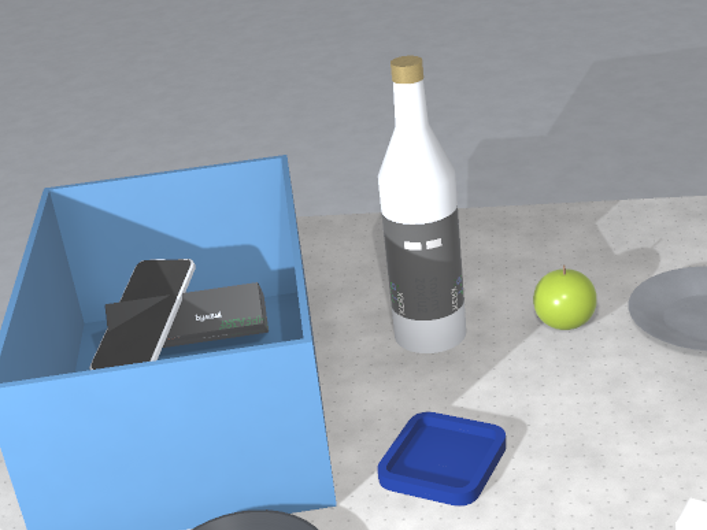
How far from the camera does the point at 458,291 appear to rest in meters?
1.18

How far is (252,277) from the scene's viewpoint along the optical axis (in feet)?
4.32

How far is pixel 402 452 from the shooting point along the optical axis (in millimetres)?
1055

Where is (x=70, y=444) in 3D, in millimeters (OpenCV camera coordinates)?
(-229, 145, 947)

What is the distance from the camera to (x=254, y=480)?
984mm

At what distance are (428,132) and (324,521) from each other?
376mm

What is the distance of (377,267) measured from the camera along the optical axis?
1368mm

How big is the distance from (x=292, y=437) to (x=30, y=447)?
0.692ft

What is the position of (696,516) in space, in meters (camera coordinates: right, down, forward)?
(0.267, 0.196, 0.900)

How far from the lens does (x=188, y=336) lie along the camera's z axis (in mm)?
1186

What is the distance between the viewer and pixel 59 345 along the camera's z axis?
1.18 m

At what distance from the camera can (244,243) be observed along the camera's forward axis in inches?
50.99

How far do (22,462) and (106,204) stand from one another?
0.38 metres

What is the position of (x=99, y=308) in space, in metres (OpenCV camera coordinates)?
(-0.285, 0.049, 1.316)

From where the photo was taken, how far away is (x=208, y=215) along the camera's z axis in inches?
50.19
